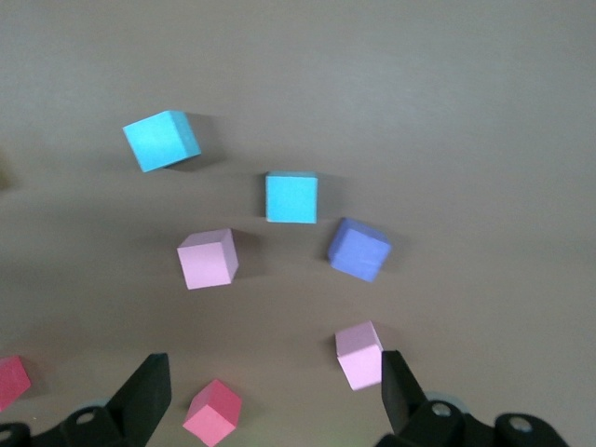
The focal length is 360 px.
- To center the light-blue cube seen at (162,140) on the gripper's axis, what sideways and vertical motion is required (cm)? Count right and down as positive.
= -15.2, -13.0
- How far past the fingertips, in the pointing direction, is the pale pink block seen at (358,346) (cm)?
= 32.9
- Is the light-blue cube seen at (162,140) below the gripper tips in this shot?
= no
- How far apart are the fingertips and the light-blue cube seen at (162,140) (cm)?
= 34.9
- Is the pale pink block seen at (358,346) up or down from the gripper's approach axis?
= down
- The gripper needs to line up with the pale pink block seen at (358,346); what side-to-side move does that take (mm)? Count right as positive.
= 97
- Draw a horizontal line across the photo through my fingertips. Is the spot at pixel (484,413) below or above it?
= below
